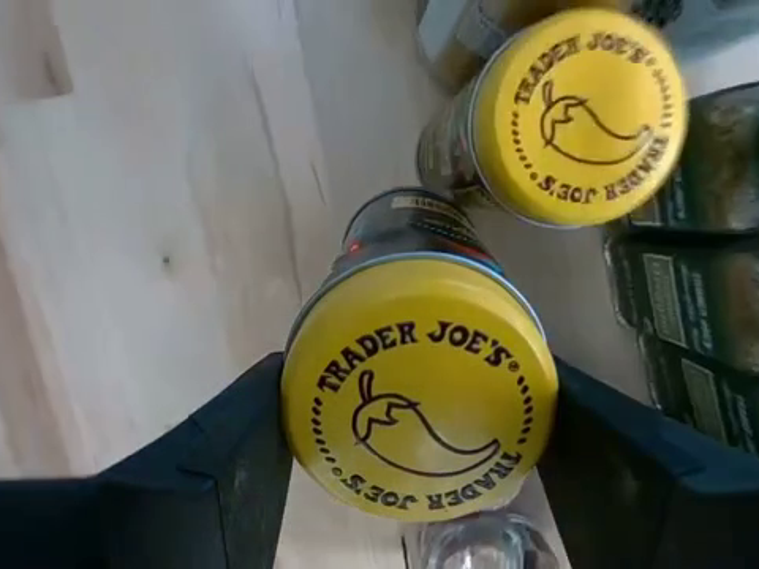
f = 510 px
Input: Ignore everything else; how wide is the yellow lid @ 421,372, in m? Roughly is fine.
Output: 0.05 m
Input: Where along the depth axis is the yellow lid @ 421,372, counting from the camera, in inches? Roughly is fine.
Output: 3 in
